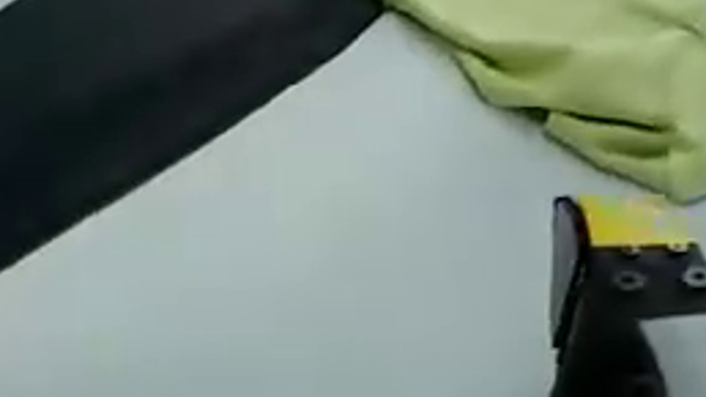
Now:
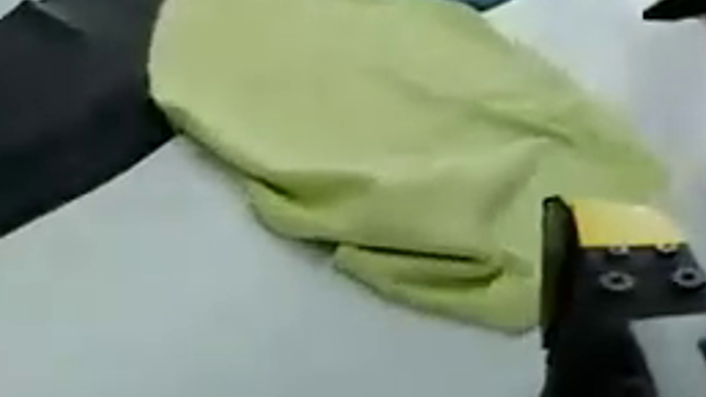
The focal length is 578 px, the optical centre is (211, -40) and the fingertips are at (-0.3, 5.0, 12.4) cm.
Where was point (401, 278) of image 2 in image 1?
[606, 144]
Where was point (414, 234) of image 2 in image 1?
[613, 103]
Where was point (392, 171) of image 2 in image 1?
[583, 46]
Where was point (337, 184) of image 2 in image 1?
[540, 57]
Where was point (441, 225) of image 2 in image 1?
[633, 97]
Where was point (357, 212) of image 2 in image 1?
[560, 83]
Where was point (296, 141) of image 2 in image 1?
[494, 16]
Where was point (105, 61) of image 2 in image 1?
out of view
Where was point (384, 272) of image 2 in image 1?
[592, 138]
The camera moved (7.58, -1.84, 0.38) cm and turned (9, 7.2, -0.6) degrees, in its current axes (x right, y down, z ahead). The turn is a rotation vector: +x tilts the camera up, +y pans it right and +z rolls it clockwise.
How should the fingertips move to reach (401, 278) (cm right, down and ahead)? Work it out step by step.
In image 1: (606, 144)
Lens distortion: too large to triangulate
Depth by eye: about 23.2 cm
Right of the camera: about 9.0 cm
Down from the camera: about 15.0 cm
From the fingertips = (right, down, depth) - fingertips = (9.0, 15.0, 23.2) - (-0.3, 5.0, 12.4) = (9.3, 10.0, 10.8) cm
Between the fingers? no
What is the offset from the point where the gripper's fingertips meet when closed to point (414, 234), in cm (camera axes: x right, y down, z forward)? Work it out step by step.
In image 1: (613, 103)
Lens distortion: too large to triangulate
Depth by eye: about 23.5 cm
Right of the camera: about 9.5 cm
Down from the camera: about 12.7 cm
From the fingertips = (right, down, depth) - fingertips = (9.5, 12.7, 23.5) - (-0.3, 5.0, 12.4) = (9.8, 7.7, 11.1) cm
Between the fingers? no
